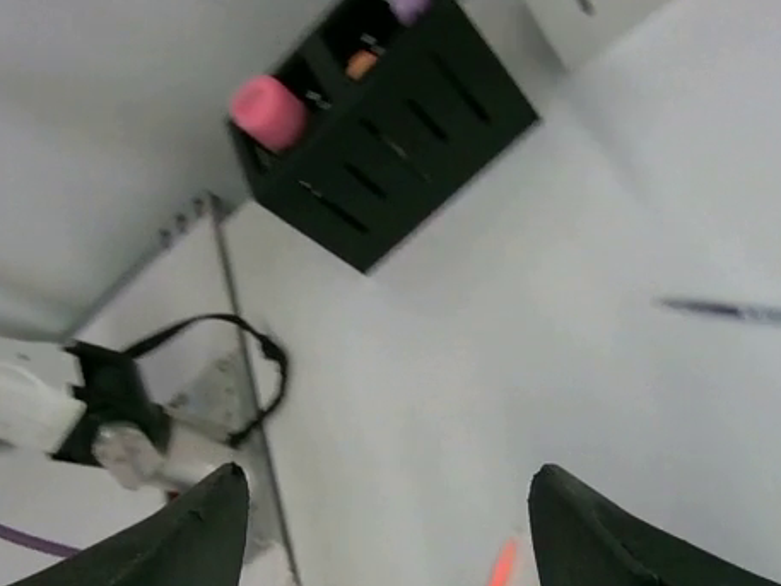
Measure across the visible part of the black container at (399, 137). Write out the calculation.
True size ≈ 18.2 cm
Opposite edges: (270, 209), (472, 27)
Apparent size = √((472 - 270)² + (209 - 27)²) = 272 px
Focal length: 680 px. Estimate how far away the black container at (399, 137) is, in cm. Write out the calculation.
Distance from the camera = focal length × true size / apparent size = 680 × 18.2 / 272 = 45.5 cm
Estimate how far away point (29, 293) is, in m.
0.840
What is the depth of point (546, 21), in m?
0.468
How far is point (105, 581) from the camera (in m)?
0.082
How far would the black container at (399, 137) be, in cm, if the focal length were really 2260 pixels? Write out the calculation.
Distance from the camera = focal length × true size / apparent size = 2260 × 18.2 / 272 = 151.2 cm
